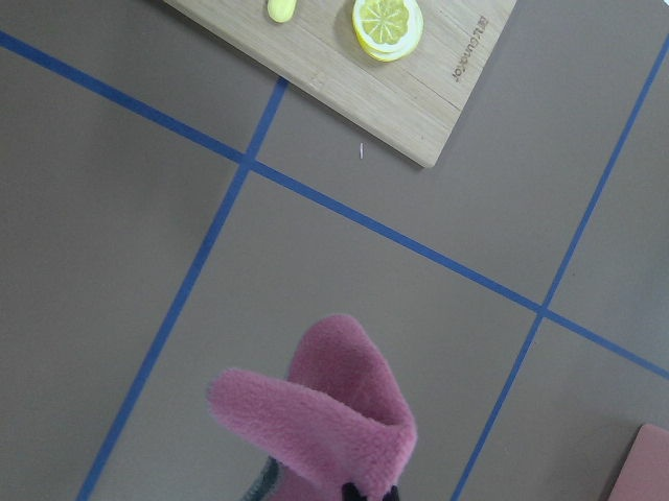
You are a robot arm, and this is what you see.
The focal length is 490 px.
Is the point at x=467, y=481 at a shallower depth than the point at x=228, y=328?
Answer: No.
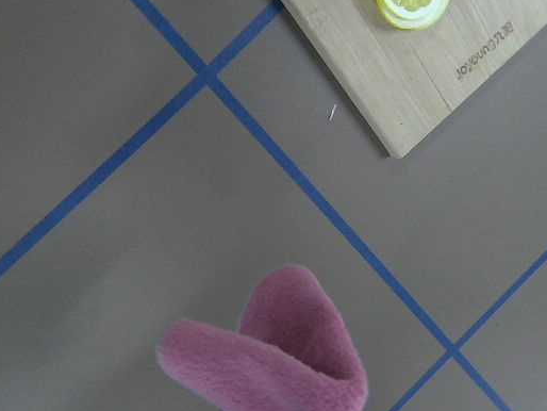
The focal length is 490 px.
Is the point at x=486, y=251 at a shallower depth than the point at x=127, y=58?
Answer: No.
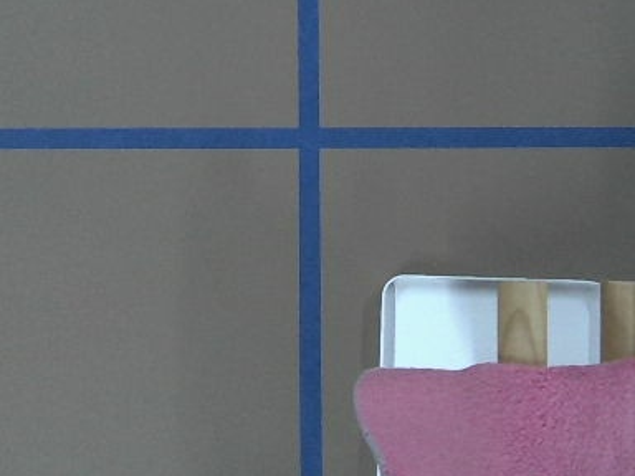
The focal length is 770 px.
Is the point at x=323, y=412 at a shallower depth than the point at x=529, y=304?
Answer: No.
